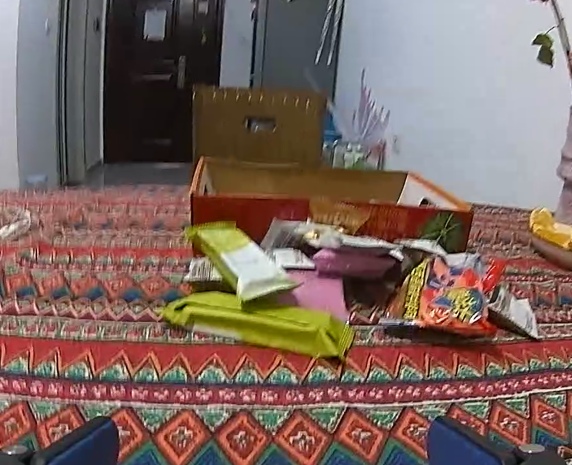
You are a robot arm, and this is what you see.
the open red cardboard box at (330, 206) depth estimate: 49.9cm
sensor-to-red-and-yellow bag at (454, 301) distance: 39.3cm
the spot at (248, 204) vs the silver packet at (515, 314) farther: the spot at (248, 204)
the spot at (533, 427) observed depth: 27.3cm
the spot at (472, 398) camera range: 30.4cm
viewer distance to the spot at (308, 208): 50.8cm
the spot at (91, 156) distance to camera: 437.0cm
